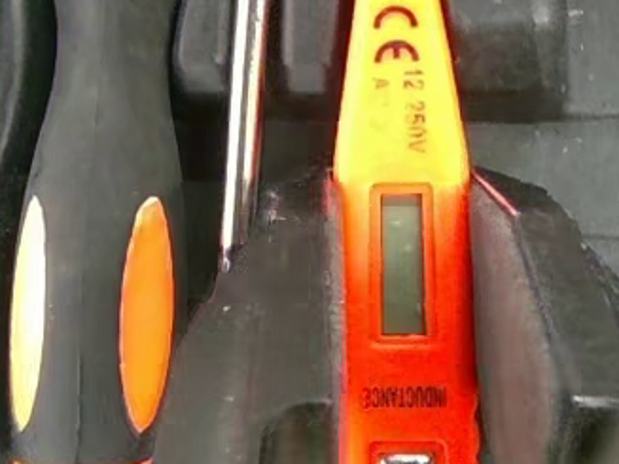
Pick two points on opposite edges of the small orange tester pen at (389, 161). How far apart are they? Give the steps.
Actual size ≈ 1.6 cm
Edge pixels: (333, 162), (468, 160)
Apparent size = √((468 - 333)² + (162 - 160)²) = 135 px
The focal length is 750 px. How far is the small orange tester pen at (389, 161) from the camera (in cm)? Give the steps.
Depth = focal length · actual size / apparent size = 750 · 1.6 / 135 = 8.9 cm
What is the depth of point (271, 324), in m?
0.067
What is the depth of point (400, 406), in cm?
8.5
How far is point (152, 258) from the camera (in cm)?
10.3
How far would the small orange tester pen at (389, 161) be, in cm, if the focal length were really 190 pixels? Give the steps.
Depth = focal length · actual size / apparent size = 190 · 1.6 / 135 = 2.3 cm
